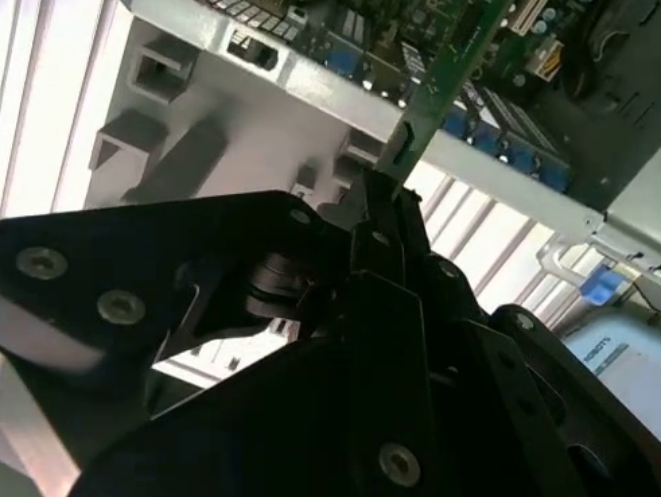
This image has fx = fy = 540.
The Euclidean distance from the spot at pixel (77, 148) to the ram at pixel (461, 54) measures 36 centimetres.
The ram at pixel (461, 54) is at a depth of 15 centimetres.
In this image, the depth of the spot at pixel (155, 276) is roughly 8 centimetres.
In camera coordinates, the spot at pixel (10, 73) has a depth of 40 centimetres.
